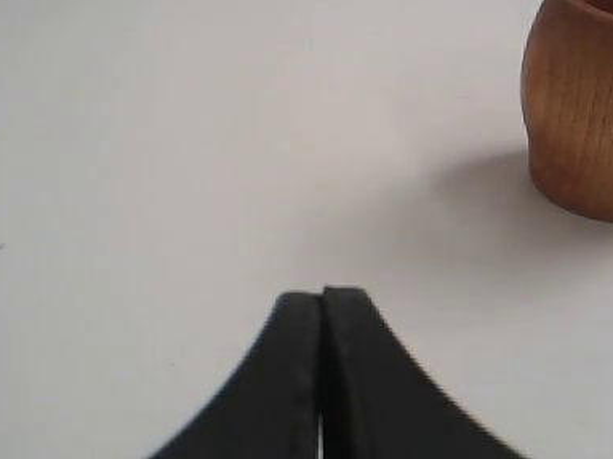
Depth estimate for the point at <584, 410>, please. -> 11.8 in.
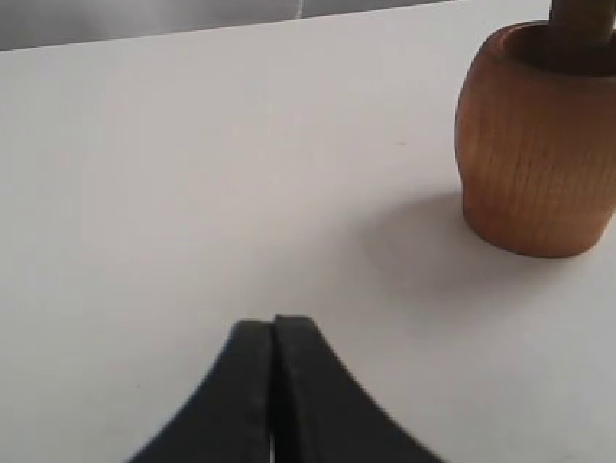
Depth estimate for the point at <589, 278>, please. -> 14.3 in.
